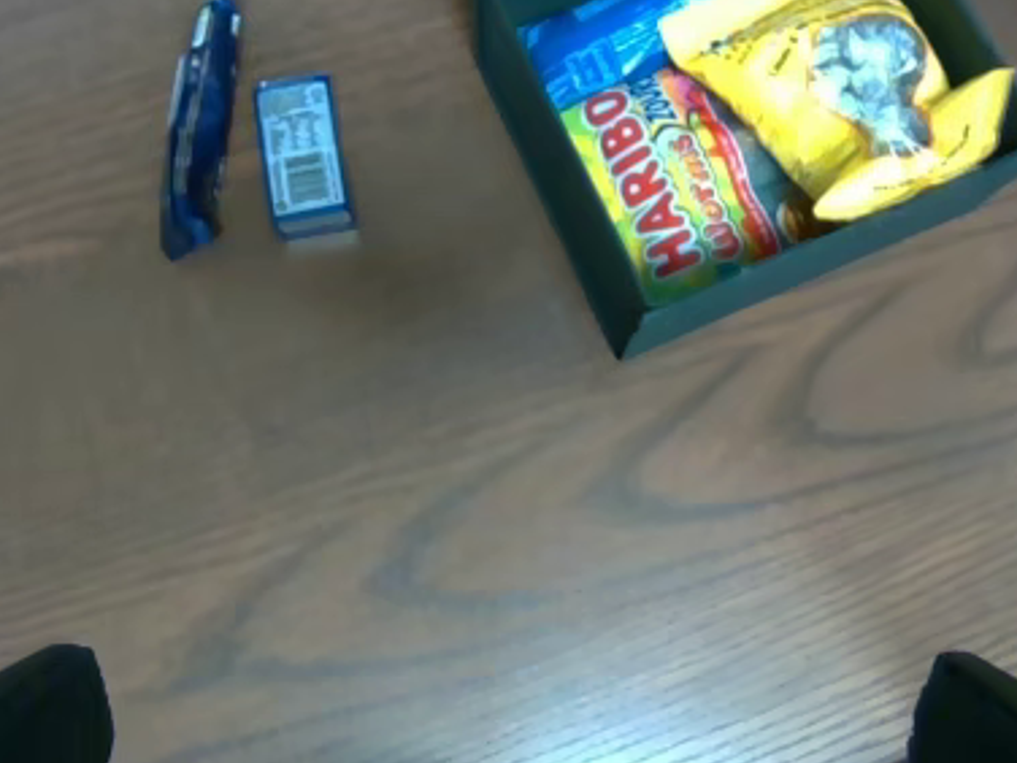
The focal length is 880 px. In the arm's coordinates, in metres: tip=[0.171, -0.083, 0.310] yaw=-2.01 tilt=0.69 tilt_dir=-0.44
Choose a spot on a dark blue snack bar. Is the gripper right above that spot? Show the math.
Dark blue snack bar: pixel (204, 90)
Spot straight below the gripper: (493, 617)
Gap right in the image ≈ -0.149 m
Gap up in the image ≈ 0.255 m
Image right, in the arm's axes = (cos(yaw), sin(yaw)) = (cos(-2.01), sin(-2.01)) = (-0.425, -0.905)
Image up, in the arm's axes = (-sin(yaw), cos(yaw)) = (0.905, -0.425)
Move = gap right × image right + gap up × image up = -0.149 × (-0.425, -0.905) + 0.255 × (0.905, -0.425) = (0.294, 0.026) m
New position = tip + move = (0.171, -0.083) + (0.294, 0.026) = (0.465, -0.057) m
Distance to move = √(0.294² + 0.026²) = 0.295 m
Lined up (within 0.02 m)? 0.295 ≥ 0.02, so no
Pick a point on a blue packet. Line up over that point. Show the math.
Blue packet: pixel (593, 47)
Spot straight below the gripper: (493, 617)
Gap right in the image ≈ 0.046 m
Gap up in the image ≈ 0.272 m
Image right, in the arm's axes = (cos(yaw), sin(yaw)) = (cos(-2.01), sin(-2.01)) = (-0.425, -0.905)
Image up, in the arm's axes = (-sin(yaw), cos(yaw)) = (0.905, -0.425)
Move = gap right × image right + gap up × image up = 0.046 × (-0.425, -0.905) + 0.272 × (0.905, -0.425) = (0.227, -0.157) m
New position = tip + move = (0.171, -0.083) + (0.227, -0.157) = (0.398, -0.240) m
Distance to move = √(0.227² + (-0.157)²) = 0.276 m
Already lined up (within 0.02 m)? 0.276 ≥ 0.02, so no
